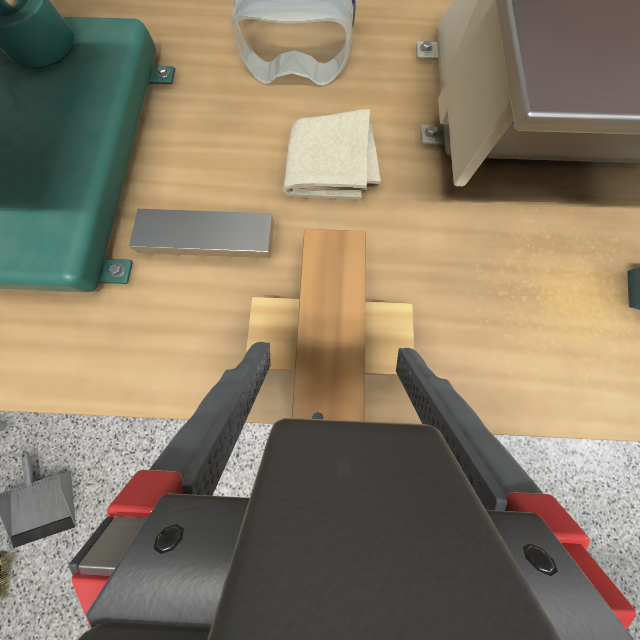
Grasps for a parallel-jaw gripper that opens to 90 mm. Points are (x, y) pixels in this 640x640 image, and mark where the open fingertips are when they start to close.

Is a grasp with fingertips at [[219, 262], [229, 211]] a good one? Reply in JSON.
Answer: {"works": true}

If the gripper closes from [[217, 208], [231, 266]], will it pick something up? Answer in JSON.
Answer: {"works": true}

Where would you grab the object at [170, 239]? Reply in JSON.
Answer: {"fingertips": [[202, 263], [210, 209]]}

